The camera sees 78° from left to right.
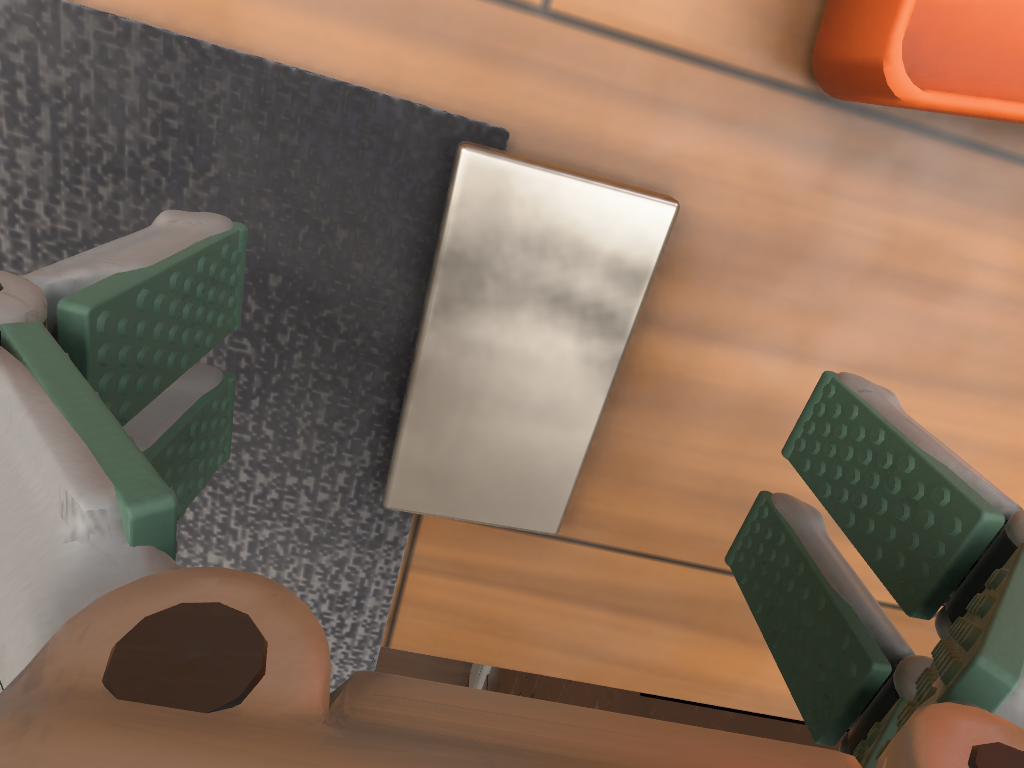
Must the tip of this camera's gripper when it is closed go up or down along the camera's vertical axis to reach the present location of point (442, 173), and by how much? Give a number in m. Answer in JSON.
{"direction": "up", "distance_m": 0.057}

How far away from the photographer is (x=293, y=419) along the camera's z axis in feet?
0.593

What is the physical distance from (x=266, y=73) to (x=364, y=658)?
0.187 metres

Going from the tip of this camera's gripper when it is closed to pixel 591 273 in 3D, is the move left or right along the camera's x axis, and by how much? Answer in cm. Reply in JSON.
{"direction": "right", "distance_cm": 1.9}

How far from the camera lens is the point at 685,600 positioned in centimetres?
21.7

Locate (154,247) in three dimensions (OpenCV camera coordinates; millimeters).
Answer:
(-51, -19, 89)

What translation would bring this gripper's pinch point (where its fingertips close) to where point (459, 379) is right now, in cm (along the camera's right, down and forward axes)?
(-1.5, -0.7, 3.8)

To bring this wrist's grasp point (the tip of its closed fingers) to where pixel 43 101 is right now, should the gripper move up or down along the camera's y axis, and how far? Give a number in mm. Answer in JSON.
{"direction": "up", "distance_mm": 71}

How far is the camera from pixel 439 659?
1.308m

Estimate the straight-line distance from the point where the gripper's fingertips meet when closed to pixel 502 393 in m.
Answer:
0.041

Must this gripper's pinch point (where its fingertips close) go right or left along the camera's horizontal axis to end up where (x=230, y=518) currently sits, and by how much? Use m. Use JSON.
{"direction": "left", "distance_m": 0.089}

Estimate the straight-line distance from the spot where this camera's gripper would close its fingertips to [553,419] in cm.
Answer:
4.7

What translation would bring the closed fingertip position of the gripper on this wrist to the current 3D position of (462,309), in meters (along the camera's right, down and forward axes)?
(-0.014, -0.025, 0.029)

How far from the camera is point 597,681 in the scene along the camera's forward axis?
235mm

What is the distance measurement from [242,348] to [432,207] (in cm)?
6.5

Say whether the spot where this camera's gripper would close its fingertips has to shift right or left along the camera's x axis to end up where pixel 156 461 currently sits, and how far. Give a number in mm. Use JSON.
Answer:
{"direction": "left", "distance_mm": 57}

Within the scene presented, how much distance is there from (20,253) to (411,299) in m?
0.098

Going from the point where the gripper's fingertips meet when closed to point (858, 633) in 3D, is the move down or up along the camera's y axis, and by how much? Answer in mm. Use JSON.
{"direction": "down", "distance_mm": 35}

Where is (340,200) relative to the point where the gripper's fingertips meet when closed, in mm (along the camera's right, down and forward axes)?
(-43, -51, 25)

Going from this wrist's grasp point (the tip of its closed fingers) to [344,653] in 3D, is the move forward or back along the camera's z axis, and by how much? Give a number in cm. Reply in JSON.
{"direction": "forward", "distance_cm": 9.4}
